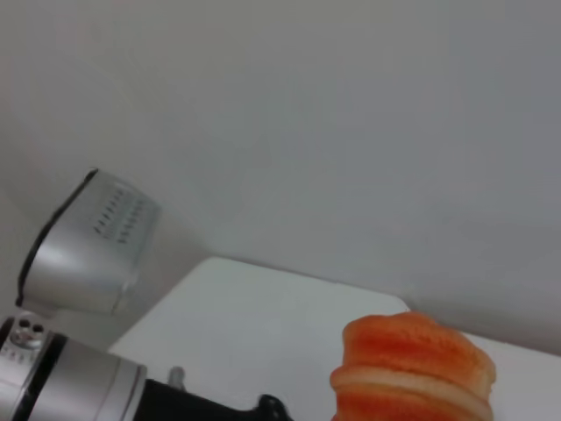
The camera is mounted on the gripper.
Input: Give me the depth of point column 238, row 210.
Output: The camera's distance to point column 238, row 210 comes out to 62.6 cm.
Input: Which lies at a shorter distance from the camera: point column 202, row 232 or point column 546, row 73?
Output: Of point column 202, row 232 and point column 546, row 73, the lower depth value goes to point column 546, row 73.
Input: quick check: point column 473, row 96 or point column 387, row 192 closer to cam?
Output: In the depth comparison of point column 473, row 96 and point column 387, row 192, the closer one is point column 473, row 96.
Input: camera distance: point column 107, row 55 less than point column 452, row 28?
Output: nope
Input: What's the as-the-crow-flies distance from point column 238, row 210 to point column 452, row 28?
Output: As the crow flies, point column 238, row 210 to point column 452, row 28 is 35.5 cm.
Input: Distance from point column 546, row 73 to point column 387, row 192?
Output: Measured point to point, point column 387, row 192 and point column 546, row 73 are 17.4 cm apart.
